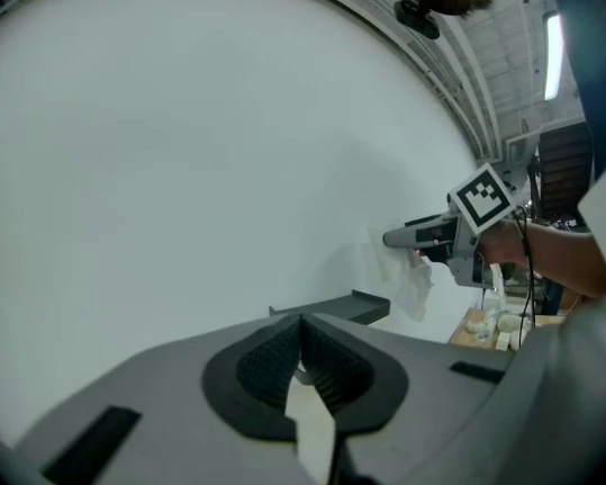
### The surface at <198, 170> and the surface at <442, 146>: which one is nearer to the camera?
the surface at <198, 170>

### For this image, determine the depth of the surface at <332, 357>. Use metres. Roughly is fine.
0.08 m

### Of the surface at <397, 153> and the surface at <294, 168>, which lies nearer to the camera?
the surface at <294, 168>

### is the camera less than 0.1 m away from the surface at <204, 254>
no

### the depth at the surface at <345, 123> in metres? Roughly is fine.
0.34 m

### Measure the surface at <397, 153> to the surface at <332, 357>, straight line. Use metres. Roughly is fine.
0.57 m

### How far from the surface at <345, 123> is the surface at <198, 170> in metres? Roughly is fine.
0.34 m

### Determine the distance from the surface at <442, 146> to the surface at <204, 254>. Use metres. Roughly is fine.
1.22 m

